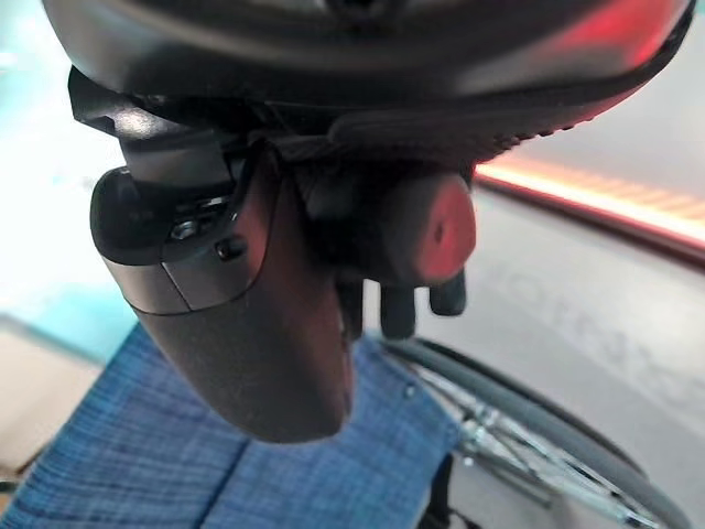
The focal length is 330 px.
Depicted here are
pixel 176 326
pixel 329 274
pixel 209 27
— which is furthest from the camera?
pixel 329 274

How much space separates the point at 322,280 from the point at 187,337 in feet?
0.100

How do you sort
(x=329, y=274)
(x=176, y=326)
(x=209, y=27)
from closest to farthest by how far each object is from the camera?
(x=209, y=27)
(x=176, y=326)
(x=329, y=274)

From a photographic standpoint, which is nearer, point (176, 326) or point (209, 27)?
point (209, 27)

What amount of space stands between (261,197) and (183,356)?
0.035 meters

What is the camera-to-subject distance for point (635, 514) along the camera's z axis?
29.1 centimetres

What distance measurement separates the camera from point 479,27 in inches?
1.64

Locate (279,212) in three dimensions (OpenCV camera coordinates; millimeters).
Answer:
(-14, -12, 64)

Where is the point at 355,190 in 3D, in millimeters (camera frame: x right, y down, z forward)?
(1, -20, 78)

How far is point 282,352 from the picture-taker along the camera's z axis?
6.9 centimetres

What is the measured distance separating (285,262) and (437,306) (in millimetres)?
83

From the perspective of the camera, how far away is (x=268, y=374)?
0.233 ft

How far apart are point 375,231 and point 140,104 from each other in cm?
4.9

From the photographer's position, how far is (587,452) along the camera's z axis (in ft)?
0.782

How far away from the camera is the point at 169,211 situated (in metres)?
0.060

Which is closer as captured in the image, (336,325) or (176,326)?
(176,326)

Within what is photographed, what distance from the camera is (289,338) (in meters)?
0.068

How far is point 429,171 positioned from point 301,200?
3.0 centimetres

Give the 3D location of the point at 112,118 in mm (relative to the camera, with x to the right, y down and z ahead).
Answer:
(-38, -25, 53)

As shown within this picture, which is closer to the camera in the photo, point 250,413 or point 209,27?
point 209,27

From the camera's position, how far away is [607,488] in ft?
0.815

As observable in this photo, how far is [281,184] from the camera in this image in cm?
6.6

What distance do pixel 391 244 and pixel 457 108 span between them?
33 millimetres
